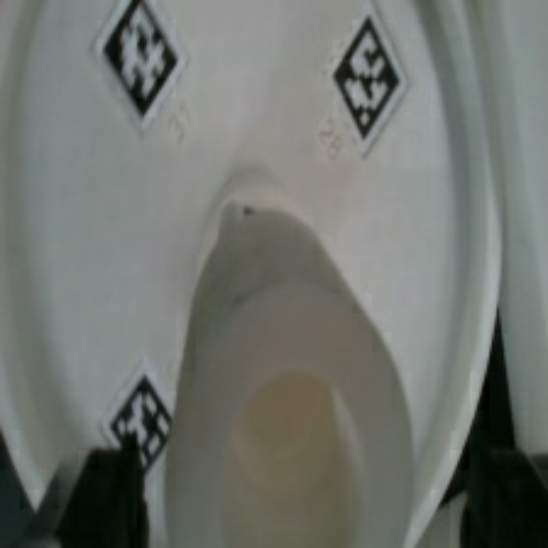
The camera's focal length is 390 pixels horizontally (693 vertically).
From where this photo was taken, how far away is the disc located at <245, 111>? 153 millimeters
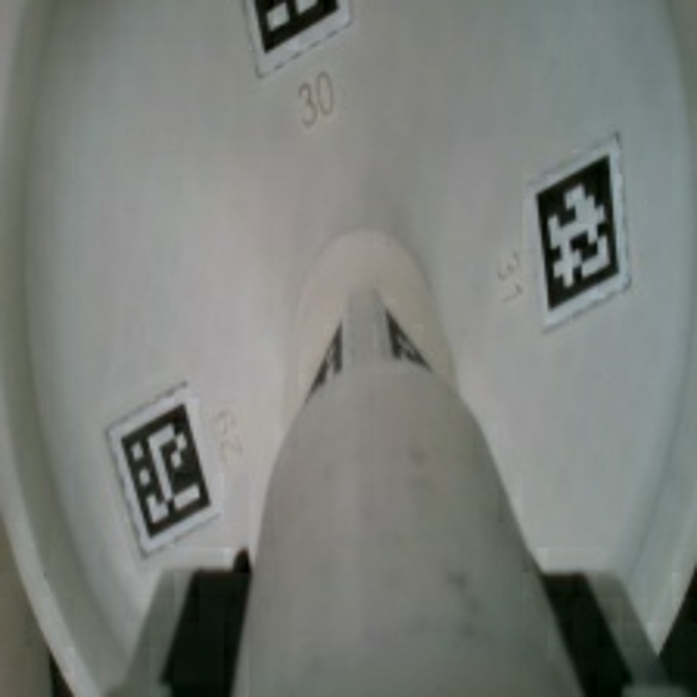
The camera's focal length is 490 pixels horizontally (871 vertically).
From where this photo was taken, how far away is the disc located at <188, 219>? 133 millimeters
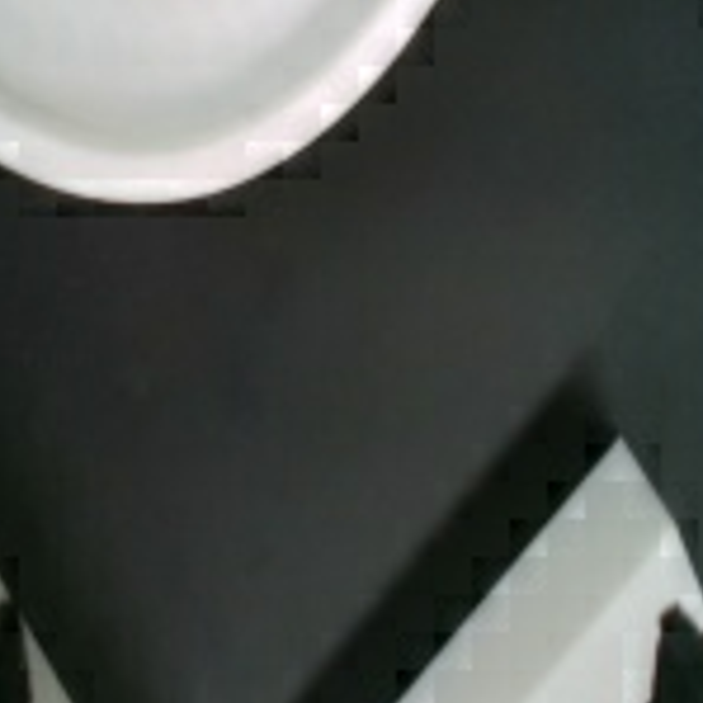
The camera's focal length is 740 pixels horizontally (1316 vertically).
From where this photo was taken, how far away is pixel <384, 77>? 183 millimeters
